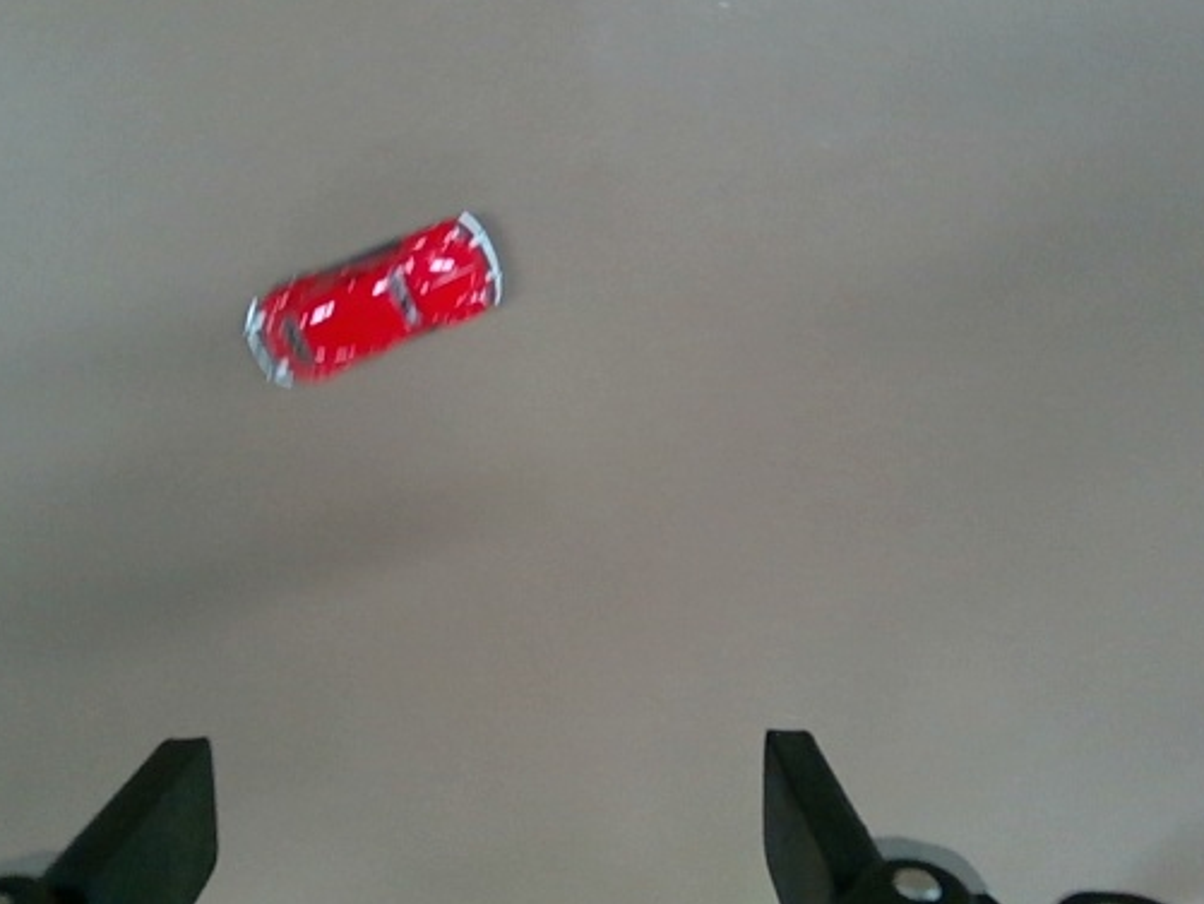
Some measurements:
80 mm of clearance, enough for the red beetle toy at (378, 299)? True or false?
true
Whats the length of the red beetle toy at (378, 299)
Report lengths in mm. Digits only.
122
